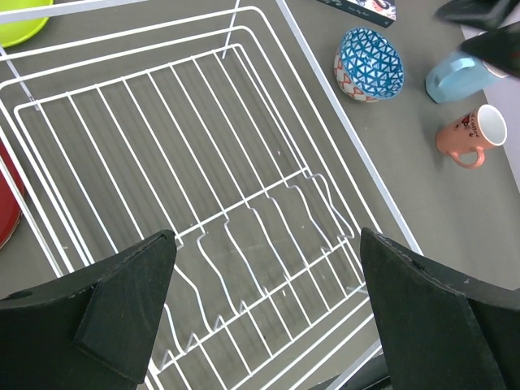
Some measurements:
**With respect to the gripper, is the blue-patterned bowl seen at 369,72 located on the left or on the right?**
Right.

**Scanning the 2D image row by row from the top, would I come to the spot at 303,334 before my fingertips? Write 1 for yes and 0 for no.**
0.

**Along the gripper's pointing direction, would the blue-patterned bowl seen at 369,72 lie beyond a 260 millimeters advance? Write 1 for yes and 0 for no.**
1

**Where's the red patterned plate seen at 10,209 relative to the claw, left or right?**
Left.

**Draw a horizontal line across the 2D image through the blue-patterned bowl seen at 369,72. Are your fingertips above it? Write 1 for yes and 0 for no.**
0.

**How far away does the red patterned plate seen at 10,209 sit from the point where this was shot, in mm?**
301 millimeters.

